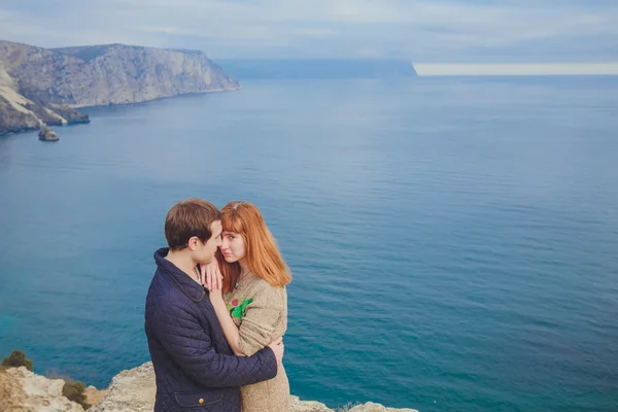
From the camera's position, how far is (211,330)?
4188mm

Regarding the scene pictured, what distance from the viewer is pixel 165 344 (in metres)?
3.99

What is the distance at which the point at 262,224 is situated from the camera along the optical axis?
14.7 feet

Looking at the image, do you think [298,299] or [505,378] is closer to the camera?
[505,378]

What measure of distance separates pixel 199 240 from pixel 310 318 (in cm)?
3358

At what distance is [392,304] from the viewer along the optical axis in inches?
1544

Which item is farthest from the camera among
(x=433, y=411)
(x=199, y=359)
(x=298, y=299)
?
(x=298, y=299)

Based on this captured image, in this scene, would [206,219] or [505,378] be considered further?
[505,378]

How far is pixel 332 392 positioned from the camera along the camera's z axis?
2903cm

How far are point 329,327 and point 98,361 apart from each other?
1407 centimetres

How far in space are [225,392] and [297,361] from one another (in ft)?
93.6

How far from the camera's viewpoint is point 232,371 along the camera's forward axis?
4.10 metres

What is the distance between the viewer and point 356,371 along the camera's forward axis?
1214 inches

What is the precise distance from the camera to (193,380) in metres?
4.20

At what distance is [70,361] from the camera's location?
33750mm

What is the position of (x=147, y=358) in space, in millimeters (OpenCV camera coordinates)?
(-9804, 9303, 34188)

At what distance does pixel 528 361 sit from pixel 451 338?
15.1ft

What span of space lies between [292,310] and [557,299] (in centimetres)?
1875

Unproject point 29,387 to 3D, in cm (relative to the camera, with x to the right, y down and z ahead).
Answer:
(-1111, 722, 2233)

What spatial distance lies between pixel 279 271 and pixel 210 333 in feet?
2.36

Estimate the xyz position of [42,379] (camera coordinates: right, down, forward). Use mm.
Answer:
(-11502, 7497, 24281)

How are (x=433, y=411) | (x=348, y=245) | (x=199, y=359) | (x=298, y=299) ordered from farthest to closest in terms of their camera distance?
(x=348, y=245)
(x=298, y=299)
(x=433, y=411)
(x=199, y=359)

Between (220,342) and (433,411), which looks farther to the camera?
(433,411)
